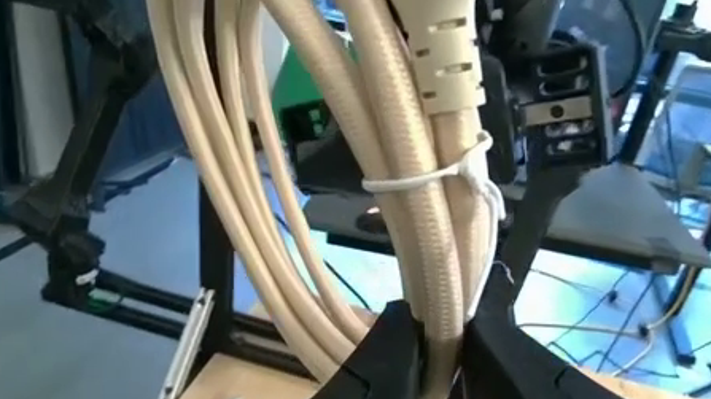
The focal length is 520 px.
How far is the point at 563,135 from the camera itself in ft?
0.803

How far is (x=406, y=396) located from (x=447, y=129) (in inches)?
1.63

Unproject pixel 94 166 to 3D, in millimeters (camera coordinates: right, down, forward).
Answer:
(-368, -46, 764)

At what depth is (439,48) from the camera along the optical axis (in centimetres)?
8.0

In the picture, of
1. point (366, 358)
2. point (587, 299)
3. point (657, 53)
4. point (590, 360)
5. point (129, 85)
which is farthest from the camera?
point (587, 299)

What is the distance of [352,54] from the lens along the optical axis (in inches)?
3.36

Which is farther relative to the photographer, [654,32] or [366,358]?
[654,32]

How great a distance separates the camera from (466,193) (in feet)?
0.273

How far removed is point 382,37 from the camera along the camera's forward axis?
80 mm

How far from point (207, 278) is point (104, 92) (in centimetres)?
28.7

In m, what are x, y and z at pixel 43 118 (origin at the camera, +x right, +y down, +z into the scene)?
(-1.652, -0.427, 2.900)

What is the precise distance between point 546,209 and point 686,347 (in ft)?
7.176

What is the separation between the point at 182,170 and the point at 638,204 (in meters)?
2.885

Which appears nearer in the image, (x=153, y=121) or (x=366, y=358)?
(x=366, y=358)

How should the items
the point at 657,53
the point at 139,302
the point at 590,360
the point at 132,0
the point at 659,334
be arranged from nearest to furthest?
the point at 139,302
the point at 657,53
the point at 590,360
the point at 659,334
the point at 132,0

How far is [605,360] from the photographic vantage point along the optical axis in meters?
2.130

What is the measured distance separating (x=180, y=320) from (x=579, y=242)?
70.7cm

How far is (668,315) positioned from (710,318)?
255mm

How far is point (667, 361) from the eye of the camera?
7.063 feet

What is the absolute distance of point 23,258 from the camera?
236.1cm

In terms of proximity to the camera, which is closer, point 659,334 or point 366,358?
point 366,358

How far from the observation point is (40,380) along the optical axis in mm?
1750

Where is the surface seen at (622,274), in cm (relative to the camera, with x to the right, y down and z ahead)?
(153.7, 42.7, 282.7)
